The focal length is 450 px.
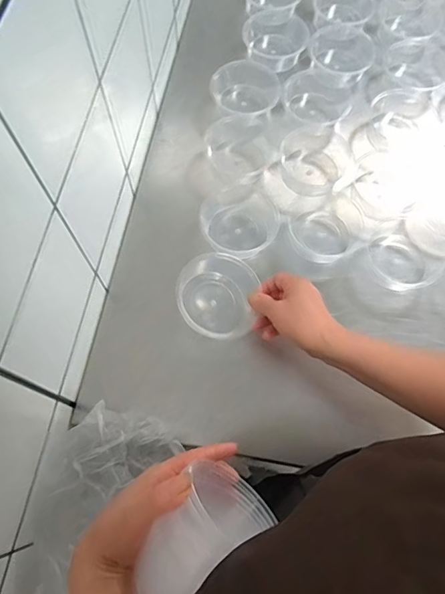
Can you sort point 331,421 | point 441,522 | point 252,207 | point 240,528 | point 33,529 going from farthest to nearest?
point 252,207
point 331,421
point 33,529
point 240,528
point 441,522

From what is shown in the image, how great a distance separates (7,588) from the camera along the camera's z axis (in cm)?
44.4

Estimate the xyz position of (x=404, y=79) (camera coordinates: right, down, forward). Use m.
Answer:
(0.299, -0.357, 0.747)

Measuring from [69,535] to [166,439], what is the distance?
12.4 centimetres

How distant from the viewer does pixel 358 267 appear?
2.009 feet

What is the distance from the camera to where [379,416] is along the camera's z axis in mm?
547

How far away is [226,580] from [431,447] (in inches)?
6.49

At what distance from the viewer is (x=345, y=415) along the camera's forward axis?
55.6 cm

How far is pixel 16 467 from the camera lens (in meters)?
0.46

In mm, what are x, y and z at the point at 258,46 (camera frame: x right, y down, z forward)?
(59, -415, 753)

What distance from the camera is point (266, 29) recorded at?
75.7 cm

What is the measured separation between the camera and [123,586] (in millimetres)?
363

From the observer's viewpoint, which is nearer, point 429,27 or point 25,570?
point 25,570

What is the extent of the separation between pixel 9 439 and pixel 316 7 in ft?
2.57

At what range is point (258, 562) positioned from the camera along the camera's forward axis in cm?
28.5

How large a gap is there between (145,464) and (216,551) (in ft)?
0.47

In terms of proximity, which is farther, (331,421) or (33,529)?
(331,421)

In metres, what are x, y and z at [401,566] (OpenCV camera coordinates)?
(0.089, 0.134, 0.226)

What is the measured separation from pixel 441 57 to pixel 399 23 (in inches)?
4.29

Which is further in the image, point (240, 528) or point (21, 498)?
point (21, 498)

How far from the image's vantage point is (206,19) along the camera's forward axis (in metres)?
0.81

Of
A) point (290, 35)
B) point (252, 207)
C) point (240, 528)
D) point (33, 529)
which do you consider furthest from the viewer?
point (290, 35)

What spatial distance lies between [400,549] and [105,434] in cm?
27.3
